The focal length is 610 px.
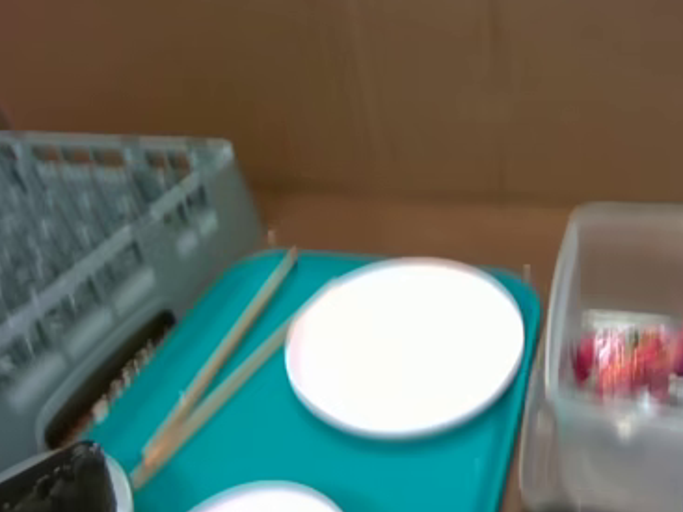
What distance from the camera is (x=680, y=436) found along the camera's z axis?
27.3cm

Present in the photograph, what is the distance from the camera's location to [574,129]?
22.48 inches

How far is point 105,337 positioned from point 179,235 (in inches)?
4.62

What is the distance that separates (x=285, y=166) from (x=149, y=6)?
9.04 inches

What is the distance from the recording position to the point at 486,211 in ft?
2.088

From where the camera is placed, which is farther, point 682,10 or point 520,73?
point 520,73

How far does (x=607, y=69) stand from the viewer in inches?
20.66

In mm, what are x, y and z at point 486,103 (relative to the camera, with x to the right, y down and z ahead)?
(146, -153, 593)

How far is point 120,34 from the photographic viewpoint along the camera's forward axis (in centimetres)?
73.2

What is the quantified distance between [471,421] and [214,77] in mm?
496

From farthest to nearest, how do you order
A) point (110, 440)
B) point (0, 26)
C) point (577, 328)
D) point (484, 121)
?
point (0, 26) > point (484, 121) > point (110, 440) > point (577, 328)

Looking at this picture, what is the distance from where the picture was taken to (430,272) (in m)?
0.527

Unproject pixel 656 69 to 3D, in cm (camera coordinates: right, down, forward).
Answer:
(27.8, -16.5, 50.8)

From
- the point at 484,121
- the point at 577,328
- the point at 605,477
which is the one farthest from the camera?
the point at 484,121

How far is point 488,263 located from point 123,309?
326 millimetres

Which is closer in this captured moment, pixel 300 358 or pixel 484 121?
pixel 300 358

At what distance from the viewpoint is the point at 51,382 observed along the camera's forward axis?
0.473 meters

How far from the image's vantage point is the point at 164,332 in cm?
56.9

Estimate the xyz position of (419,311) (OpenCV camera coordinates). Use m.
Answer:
(0.067, 0.047, 0.506)

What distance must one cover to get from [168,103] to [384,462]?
54.2 centimetres

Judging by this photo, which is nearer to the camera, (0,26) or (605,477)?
(605,477)

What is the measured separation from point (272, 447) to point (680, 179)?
1.472 feet

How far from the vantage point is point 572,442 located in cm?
31.8
